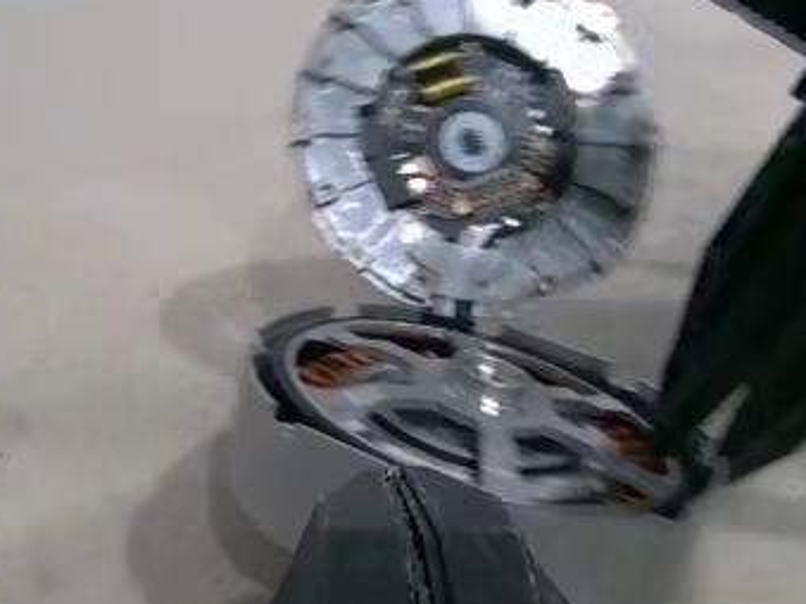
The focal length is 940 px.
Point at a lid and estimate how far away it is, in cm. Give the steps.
Pixel: (471, 143)
Edges: (311, 190), (639, 86)
Apparent size = √((639 − 311)² + (190 − 86)²) = 344 px
Real size ≈ 7.3 cm
Distance from the camera = focal length × real size ÷ apparent size = 940 × 7.3 ÷ 344 = 19.9 cm
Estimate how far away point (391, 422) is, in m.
0.17
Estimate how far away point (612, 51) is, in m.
0.19
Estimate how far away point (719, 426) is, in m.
0.18
